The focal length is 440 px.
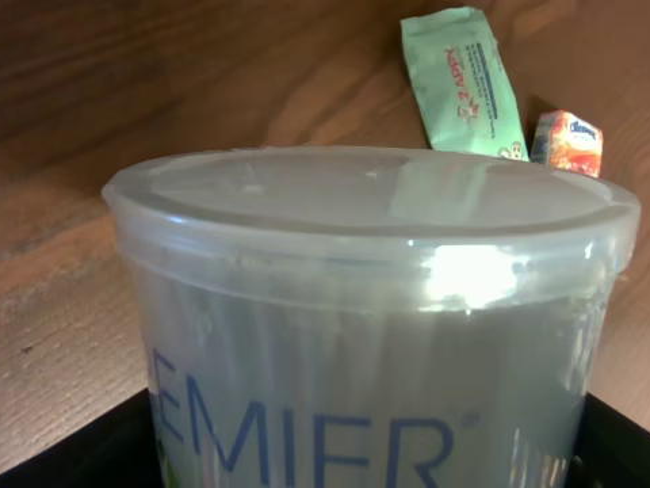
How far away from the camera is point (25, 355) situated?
191 mm

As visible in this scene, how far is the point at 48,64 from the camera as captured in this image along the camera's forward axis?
196mm

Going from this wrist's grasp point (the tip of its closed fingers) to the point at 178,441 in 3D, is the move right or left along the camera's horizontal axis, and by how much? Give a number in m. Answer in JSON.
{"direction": "left", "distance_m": 0.029}

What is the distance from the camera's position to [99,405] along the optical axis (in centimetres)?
20.3

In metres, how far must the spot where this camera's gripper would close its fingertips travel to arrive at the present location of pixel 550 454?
0.040

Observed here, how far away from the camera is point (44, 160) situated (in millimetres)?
195

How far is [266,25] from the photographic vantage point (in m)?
0.240

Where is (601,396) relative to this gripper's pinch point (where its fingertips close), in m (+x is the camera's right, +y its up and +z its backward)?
(0.246, -0.105, -0.284)

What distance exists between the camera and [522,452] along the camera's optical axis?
65mm

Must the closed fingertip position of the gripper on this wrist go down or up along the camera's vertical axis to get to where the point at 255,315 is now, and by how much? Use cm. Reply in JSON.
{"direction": "up", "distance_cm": 2.5}

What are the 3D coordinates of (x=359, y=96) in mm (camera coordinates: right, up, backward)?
(21, 89, -266)

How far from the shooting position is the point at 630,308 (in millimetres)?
401

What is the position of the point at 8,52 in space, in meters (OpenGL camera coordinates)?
(-0.130, 0.079, -0.190)

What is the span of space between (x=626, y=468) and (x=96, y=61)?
234mm

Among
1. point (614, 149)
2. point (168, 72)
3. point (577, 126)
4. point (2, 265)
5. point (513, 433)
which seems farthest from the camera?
point (614, 149)

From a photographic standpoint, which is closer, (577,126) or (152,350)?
(152,350)

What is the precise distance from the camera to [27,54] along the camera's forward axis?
0.632 ft

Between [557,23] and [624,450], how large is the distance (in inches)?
15.53

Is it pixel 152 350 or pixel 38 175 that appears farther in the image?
pixel 38 175

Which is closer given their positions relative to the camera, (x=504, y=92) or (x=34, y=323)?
(x=34, y=323)

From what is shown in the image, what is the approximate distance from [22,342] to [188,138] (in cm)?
11.4

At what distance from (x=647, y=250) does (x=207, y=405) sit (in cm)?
49.2

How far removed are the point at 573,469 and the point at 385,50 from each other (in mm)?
258

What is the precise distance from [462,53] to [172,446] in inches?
10.46

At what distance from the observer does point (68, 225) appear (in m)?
0.199

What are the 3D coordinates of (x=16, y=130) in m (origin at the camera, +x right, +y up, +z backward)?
(-0.127, 0.047, -0.191)

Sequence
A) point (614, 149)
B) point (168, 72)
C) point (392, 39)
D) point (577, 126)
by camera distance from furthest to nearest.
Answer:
1. point (614, 149)
2. point (577, 126)
3. point (392, 39)
4. point (168, 72)
